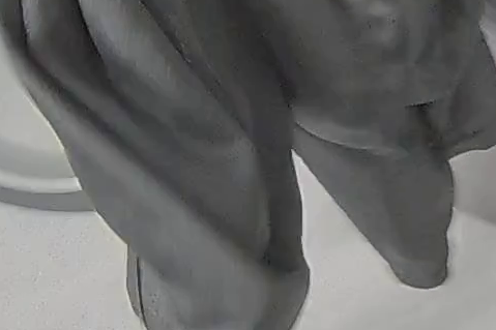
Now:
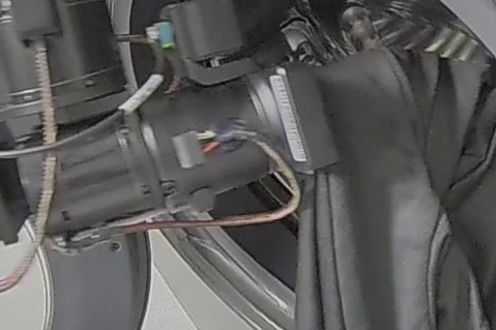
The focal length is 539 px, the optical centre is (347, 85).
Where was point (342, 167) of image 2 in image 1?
moved
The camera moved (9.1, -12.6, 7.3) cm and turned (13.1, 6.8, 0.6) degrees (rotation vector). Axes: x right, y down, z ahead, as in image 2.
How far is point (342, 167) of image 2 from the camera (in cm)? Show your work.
In image 1: it moved, so can't triangulate
Depth by eye ≈ 25.8 cm
